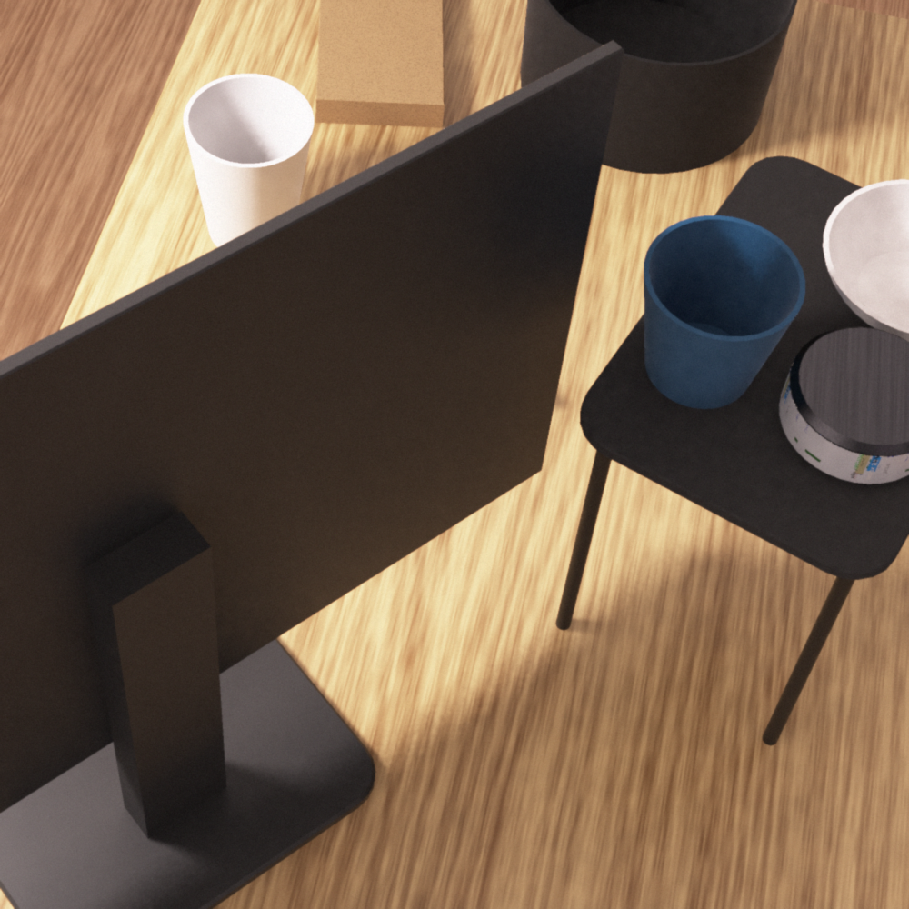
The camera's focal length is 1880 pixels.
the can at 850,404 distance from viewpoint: 1.0 m
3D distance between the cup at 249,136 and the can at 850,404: 0.5 m
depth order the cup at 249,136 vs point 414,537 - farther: the cup at 249,136
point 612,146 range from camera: 1.4 m
